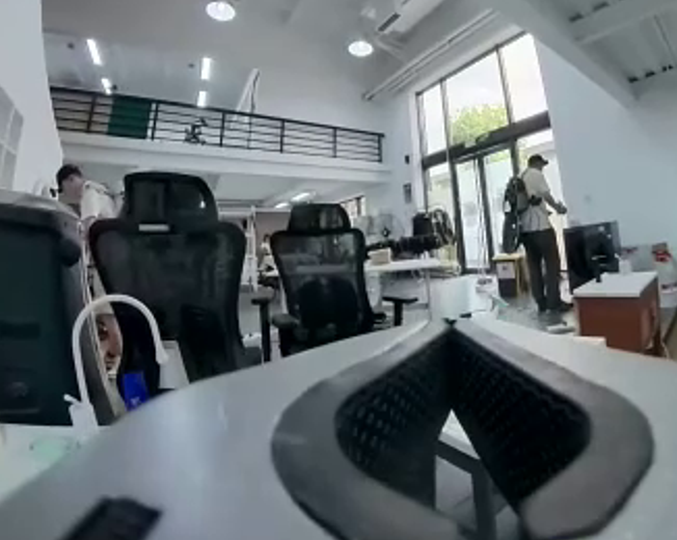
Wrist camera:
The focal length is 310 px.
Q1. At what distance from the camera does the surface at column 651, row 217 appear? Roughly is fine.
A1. Approx. 2.7 meters

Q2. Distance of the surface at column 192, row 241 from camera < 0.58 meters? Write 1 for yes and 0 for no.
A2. 0

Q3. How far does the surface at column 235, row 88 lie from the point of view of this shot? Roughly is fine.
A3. Approx. 7.0 meters

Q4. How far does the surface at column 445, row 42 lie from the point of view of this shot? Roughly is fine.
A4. Approx. 4.7 meters

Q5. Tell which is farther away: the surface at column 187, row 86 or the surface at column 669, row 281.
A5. The surface at column 187, row 86

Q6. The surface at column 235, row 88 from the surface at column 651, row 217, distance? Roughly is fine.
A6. Approx. 8.7 meters

